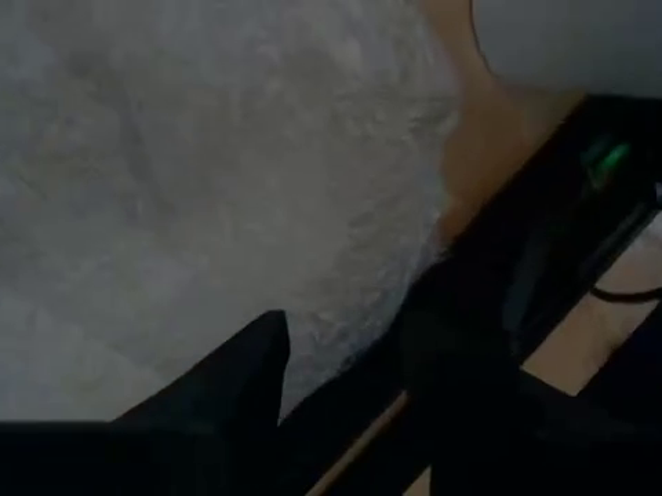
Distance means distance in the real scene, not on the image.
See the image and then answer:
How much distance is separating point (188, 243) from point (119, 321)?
31 millimetres

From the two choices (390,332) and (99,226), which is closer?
(99,226)

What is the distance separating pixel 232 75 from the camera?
0.125 m

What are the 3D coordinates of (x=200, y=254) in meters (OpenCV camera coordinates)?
(-0.040, 0.002, 0.136)

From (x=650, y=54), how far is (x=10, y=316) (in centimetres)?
19.0

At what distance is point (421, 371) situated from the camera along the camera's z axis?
0.301 feet

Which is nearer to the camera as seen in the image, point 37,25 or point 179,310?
point 37,25

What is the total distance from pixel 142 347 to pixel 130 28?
0.297 ft

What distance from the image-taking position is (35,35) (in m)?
0.099

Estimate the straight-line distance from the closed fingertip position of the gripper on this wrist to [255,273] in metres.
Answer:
0.048

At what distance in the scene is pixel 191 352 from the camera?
0.144 m

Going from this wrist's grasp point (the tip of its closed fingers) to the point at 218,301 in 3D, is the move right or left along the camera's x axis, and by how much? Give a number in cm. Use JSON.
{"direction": "left", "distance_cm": 4.1}

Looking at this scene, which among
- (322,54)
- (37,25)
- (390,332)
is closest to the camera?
(37,25)

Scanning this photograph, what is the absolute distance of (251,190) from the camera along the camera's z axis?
0.454 feet

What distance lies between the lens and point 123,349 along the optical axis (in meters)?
0.133

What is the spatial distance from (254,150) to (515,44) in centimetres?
9.7

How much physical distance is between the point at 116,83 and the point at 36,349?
0.251ft

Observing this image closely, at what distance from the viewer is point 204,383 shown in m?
0.065

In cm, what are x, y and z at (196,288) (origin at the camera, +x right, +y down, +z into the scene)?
(-4.3, 1.3, 13.9)

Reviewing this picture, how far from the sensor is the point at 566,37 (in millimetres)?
143

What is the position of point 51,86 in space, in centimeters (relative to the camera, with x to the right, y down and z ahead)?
(-6.8, -3.9, 10.4)

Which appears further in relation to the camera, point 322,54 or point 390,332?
point 390,332

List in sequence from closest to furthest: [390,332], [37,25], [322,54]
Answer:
1. [37,25]
2. [322,54]
3. [390,332]

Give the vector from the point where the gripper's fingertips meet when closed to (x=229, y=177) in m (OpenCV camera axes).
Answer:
(-0.035, -0.040, 0.024)

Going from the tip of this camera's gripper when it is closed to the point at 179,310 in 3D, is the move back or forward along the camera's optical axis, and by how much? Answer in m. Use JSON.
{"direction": "forward", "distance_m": 0.028}

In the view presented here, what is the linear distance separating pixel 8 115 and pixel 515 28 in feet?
0.499

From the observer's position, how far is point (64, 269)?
4.62 inches
